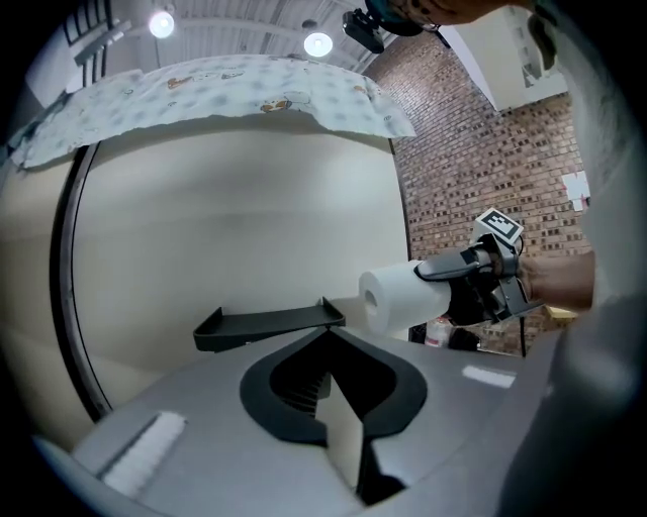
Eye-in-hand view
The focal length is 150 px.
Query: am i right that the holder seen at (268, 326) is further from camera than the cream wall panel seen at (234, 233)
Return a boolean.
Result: false
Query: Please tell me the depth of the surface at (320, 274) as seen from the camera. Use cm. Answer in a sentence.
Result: The surface at (320, 274) is at a depth of 27.1 cm.
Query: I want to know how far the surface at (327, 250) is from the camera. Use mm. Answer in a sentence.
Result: The distance between the lens and the surface at (327, 250) is 279 mm.
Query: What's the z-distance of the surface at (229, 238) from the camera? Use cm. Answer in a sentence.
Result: The camera sees the surface at (229, 238) at a depth of 23.0 cm.
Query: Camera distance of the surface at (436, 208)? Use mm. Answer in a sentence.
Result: The range from the camera to the surface at (436, 208) is 1541 mm.
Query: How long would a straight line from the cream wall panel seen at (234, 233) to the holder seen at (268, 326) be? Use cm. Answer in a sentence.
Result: In the real scene, the cream wall panel seen at (234, 233) and the holder seen at (268, 326) are separated by 16.0 cm, point to point.
